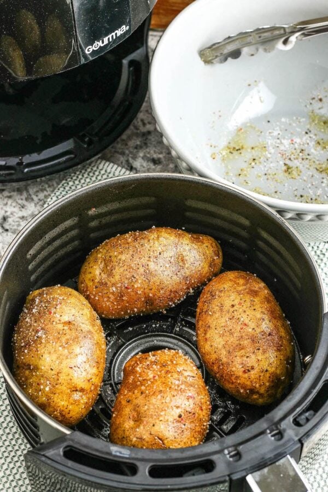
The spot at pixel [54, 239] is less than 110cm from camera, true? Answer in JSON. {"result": true}
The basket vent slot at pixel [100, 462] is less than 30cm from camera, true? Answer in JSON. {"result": false}
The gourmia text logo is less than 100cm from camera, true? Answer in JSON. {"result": true}
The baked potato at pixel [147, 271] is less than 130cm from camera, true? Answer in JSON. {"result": true}
